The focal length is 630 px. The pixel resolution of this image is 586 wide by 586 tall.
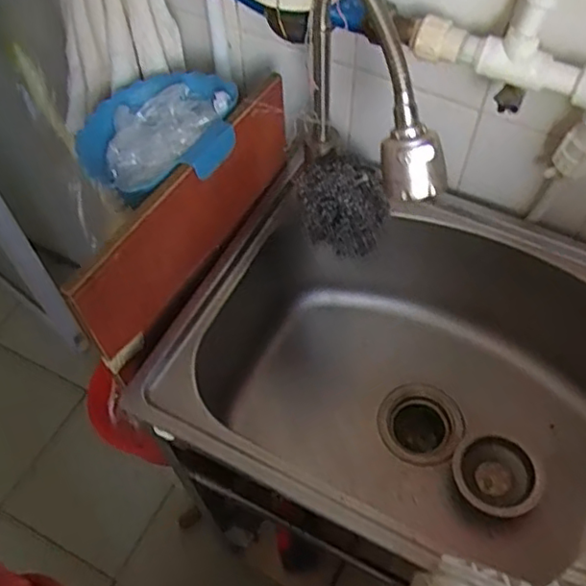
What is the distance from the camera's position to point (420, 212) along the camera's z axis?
2.445ft

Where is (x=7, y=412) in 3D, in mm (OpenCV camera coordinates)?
(-671, 281, 1468)

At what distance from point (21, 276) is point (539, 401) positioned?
1.229m

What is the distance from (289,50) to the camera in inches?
29.88

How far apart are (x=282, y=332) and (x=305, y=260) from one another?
111mm

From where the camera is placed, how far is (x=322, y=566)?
1.009 meters

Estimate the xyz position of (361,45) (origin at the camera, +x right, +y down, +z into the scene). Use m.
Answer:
(0.076, -0.273, 0.690)

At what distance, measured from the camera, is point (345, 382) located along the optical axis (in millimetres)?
874

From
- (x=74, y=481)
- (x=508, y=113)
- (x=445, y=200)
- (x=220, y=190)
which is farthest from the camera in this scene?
(x=74, y=481)

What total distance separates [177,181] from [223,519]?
0.671 m

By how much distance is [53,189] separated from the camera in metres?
1.263

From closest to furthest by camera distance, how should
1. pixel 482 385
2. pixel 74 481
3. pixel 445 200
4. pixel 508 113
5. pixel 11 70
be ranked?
pixel 508 113, pixel 445 200, pixel 482 385, pixel 11 70, pixel 74 481

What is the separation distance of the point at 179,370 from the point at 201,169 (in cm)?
20.6

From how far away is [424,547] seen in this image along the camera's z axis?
554 mm

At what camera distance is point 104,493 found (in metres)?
1.494

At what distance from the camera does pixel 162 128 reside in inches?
26.03

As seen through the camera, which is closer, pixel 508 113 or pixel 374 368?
pixel 508 113

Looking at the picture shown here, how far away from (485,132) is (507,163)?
2.88 inches

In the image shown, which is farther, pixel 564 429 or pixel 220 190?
pixel 564 429

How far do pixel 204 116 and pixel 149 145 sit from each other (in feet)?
0.215

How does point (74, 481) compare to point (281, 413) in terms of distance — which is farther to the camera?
point (74, 481)

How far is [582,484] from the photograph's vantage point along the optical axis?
0.739 meters

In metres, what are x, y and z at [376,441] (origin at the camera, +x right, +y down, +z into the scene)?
(0.109, 0.194, 0.819)
